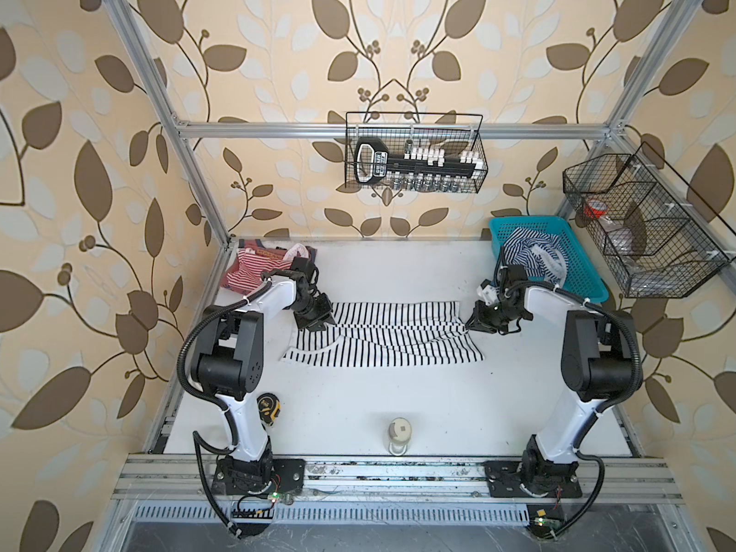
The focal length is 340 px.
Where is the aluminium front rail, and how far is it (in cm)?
(167, 495), 73.9 cm
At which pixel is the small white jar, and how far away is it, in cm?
(399, 428), 72.2 cm
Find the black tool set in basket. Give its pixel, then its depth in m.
(417, 168), 0.850 m
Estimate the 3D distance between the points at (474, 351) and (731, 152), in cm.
65.9
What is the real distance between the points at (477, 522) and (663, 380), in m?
0.541
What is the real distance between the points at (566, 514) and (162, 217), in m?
1.189
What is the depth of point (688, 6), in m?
0.709
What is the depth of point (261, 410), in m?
0.823
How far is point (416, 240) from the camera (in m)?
1.243
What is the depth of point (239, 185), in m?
1.094
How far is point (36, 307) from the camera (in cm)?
56.8
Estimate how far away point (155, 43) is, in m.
0.792
